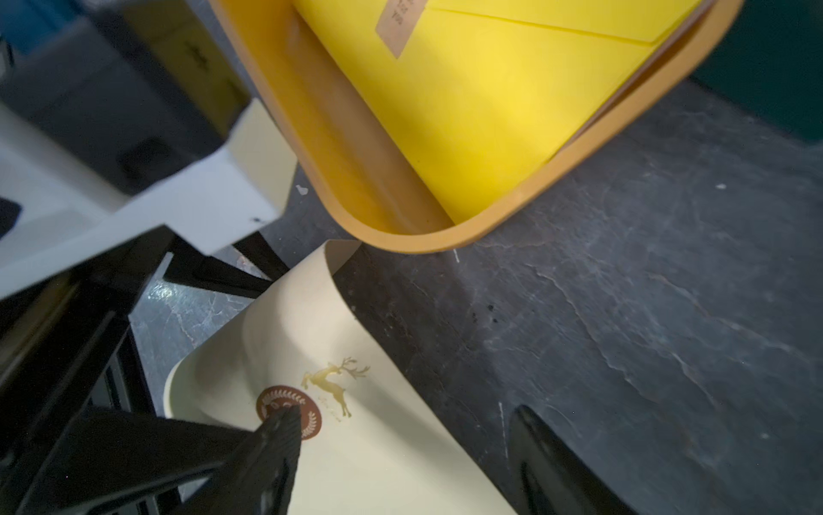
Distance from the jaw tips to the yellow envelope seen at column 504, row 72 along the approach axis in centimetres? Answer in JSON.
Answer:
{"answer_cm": 8.7}
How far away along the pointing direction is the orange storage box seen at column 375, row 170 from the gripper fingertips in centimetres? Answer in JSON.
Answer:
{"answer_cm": 12.9}
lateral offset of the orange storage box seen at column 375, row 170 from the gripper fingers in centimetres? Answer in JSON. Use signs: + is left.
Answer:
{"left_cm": 2.0}
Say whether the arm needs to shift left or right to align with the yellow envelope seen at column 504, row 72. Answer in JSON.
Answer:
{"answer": "right"}
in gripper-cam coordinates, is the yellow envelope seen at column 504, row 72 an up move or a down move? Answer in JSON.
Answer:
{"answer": "up"}
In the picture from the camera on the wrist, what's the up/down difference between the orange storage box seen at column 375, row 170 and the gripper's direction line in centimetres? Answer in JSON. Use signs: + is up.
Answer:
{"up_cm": 5.0}
